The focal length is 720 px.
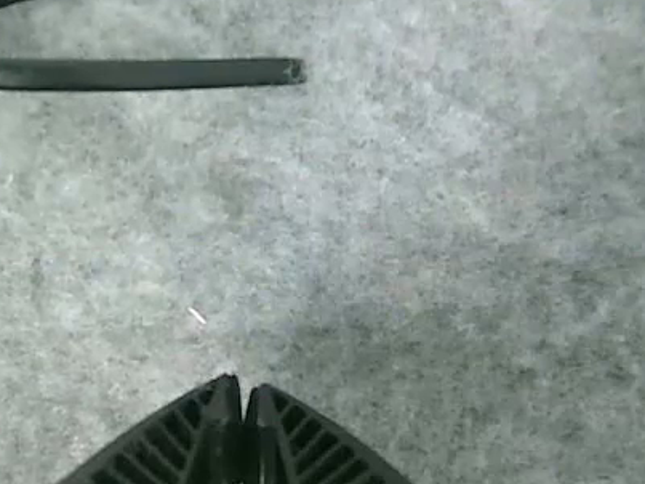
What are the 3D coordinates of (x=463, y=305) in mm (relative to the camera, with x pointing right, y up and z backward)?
(28, -13, -146)

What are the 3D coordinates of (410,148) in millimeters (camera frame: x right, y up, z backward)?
(18, 19, -152)

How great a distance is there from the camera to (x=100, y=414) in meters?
0.15

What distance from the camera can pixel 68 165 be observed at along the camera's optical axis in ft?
0.51

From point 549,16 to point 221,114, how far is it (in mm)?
70

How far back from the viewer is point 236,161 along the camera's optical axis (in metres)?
0.15

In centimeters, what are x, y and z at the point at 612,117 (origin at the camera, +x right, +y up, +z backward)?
(5.7, 2.4, -15.0)

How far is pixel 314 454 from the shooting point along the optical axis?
105 millimetres

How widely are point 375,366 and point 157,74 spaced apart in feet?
0.25

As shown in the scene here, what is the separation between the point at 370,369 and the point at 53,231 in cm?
7.4

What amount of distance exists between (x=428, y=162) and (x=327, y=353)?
0.04 m

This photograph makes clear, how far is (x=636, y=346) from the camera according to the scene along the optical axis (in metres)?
0.14

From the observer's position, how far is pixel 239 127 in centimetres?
15.5

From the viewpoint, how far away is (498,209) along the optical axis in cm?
14.9

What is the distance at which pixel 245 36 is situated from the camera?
158mm

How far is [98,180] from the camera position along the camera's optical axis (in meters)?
0.15

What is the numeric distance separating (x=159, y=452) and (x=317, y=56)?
0.297 ft

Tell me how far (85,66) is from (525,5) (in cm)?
9.2
